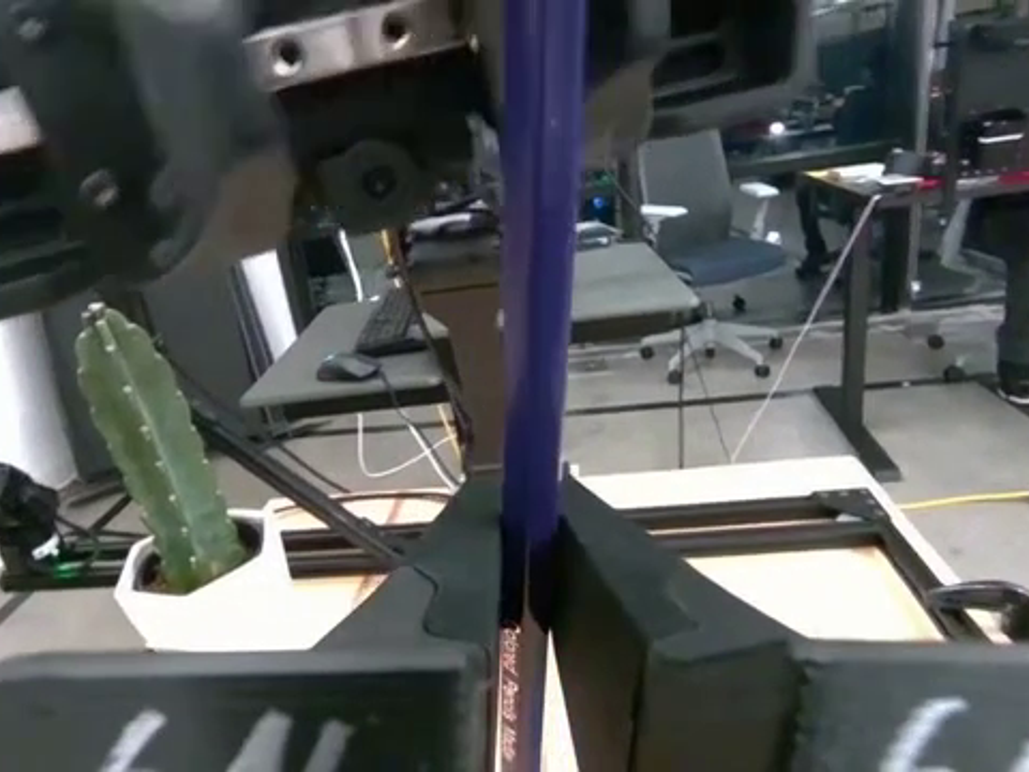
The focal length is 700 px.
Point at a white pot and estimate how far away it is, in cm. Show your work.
Position in the image: (230, 618)
Opposite edges: (127, 616), (288, 573)
Apparent size = sqrt((288 - 127)^2 + (616 - 573)^2) = 167 px
Real size: about 13.6 cm
Distance from the camera = focal length * real size / apparent size = 700 * 13.6 / 167 = 57.0 cm
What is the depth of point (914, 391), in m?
2.977
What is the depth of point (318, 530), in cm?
86.2
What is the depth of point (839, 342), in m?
3.519
